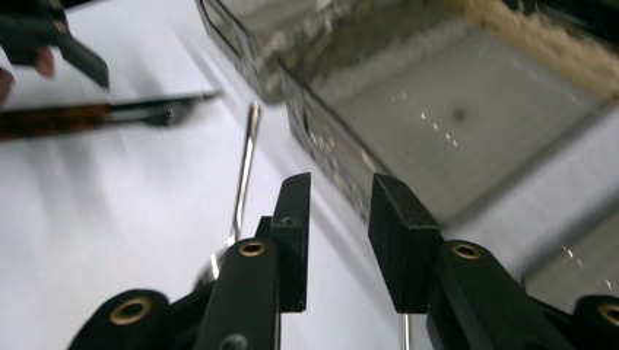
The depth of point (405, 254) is 7.3 cm.
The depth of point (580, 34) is 27.5 cm.
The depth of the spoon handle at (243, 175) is 25.5 cm.
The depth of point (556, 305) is 19.1 cm.
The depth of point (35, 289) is 21.7 cm.
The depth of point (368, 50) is 26.6 cm.
